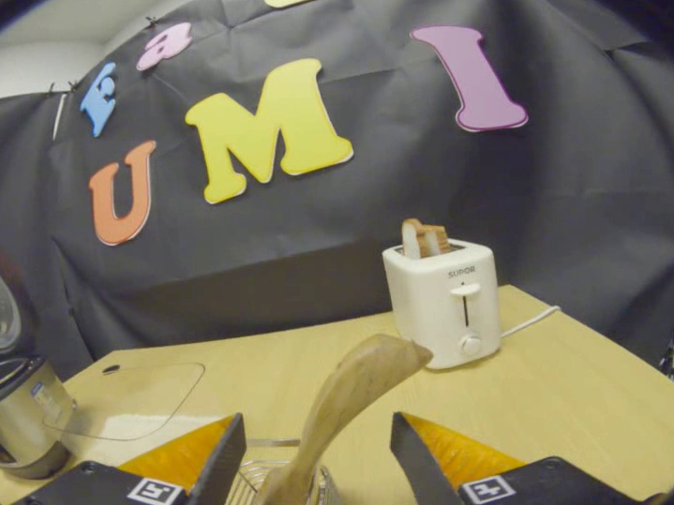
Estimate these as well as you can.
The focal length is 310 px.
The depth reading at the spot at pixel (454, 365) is 0.378 m.
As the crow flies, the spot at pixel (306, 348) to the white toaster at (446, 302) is 0.297 m.
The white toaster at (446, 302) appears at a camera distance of 0.371 m.
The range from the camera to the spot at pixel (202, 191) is 0.666 m.
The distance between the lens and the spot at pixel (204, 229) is 0.666 m.
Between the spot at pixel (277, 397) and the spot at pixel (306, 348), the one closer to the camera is the spot at pixel (277, 397).
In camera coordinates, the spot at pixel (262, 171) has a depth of 0.618 m.
